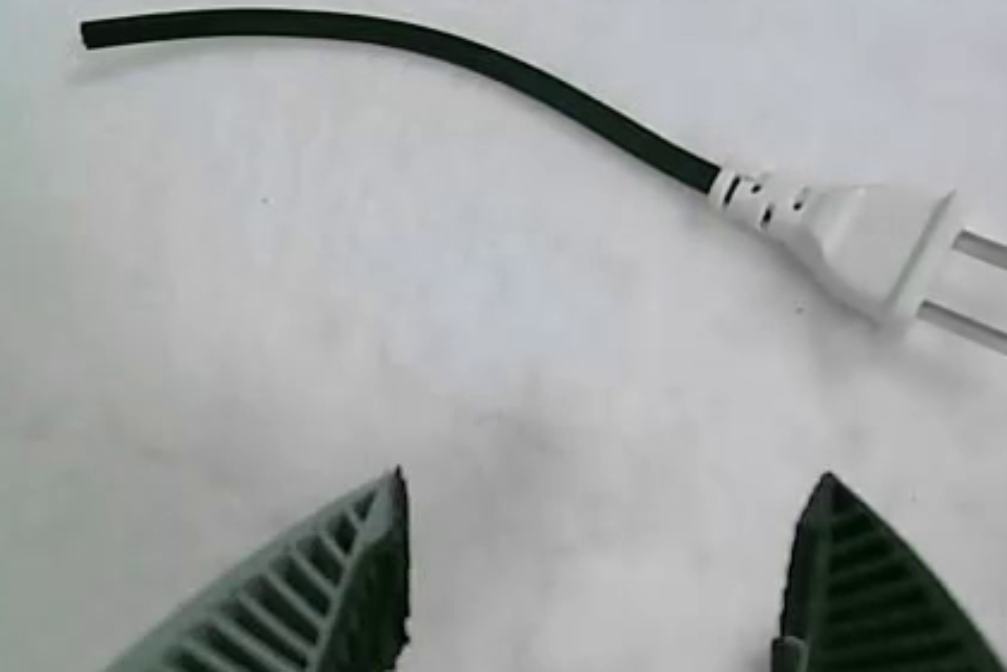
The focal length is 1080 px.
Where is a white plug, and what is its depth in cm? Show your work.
Position in the image: (876, 240)
Endpoints: (865, 313), (896, 185)
Size in pixels = √((896 - 865)² + (313 - 185)²) = 132 px
Real size ≈ 2.1 cm
Depth = focal length × real size / size in pixels = 1080 × 2.1 / 132 = 17.2 cm
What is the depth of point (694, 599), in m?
0.170
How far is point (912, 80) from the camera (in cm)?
18.9
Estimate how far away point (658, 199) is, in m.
0.191
